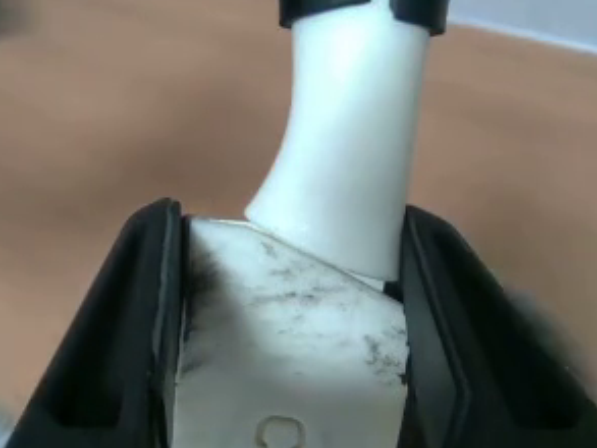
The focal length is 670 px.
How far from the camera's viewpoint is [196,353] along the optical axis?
4.94 inches

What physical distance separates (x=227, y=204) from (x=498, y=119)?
0.28 metres

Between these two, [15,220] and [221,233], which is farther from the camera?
[15,220]

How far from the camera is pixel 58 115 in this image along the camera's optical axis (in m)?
0.82

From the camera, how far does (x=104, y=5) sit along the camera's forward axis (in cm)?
99.6

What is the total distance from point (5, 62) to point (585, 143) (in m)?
0.77

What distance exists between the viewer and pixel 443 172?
64.7 cm

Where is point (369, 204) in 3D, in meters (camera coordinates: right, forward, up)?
(0.013, 0.124, 0.004)

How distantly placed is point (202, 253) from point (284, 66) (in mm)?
703

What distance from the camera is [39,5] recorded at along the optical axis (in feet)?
3.41

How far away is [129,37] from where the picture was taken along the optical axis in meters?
0.92

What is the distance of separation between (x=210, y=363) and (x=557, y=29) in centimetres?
69.5

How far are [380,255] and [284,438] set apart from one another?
4.1 cm

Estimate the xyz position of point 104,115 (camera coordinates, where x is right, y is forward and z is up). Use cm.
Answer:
(-24.0, 80.5, 13.4)

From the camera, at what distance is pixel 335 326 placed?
0.13 meters

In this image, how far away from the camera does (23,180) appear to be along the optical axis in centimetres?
74.7

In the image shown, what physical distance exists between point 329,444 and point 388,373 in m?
0.02

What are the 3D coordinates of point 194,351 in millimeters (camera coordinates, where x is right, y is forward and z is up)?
(-20, 125, -24)

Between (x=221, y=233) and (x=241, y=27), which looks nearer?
(x=221, y=233)

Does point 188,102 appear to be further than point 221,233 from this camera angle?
Yes

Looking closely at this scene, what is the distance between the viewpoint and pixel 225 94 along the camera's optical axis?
0.79m
